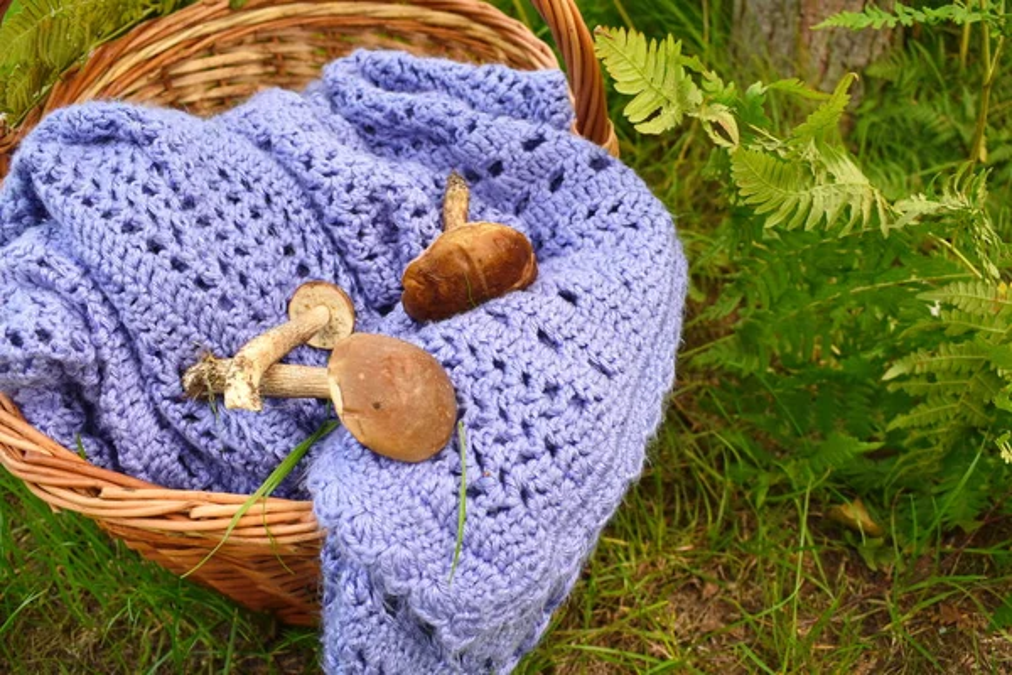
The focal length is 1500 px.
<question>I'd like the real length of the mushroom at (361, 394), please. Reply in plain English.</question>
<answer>About 14.2 cm.</answer>
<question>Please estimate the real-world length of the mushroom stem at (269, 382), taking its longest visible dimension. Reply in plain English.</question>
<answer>Somewhere around 8.2 cm.</answer>
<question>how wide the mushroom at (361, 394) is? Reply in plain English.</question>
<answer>About 5.3 cm.</answer>
